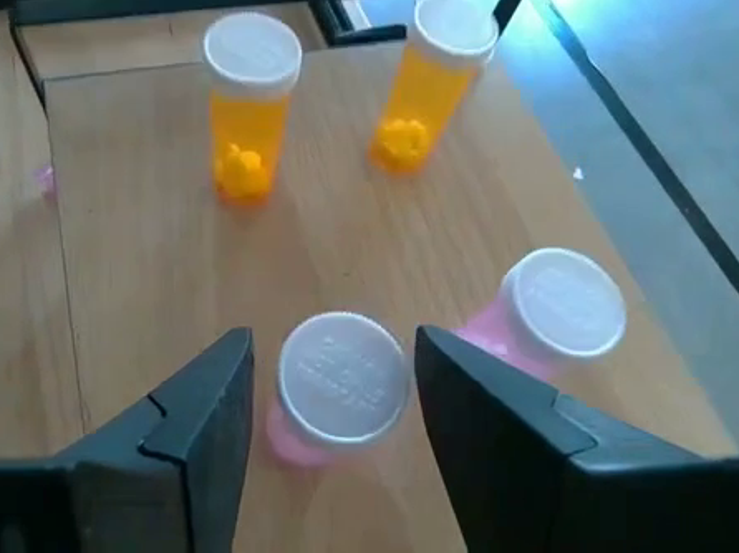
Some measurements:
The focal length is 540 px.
### If a sideways scanning beam hits the white cap located at (x=342, y=363) after the pink bottle located at (x=552, y=322), is it travelling toward the right or left?
Left.

### If the white cap located at (x=342, y=363) slides right in the image, does the sideways gap between it and the pink bottle located at (x=552, y=322) get smaller?
Yes.

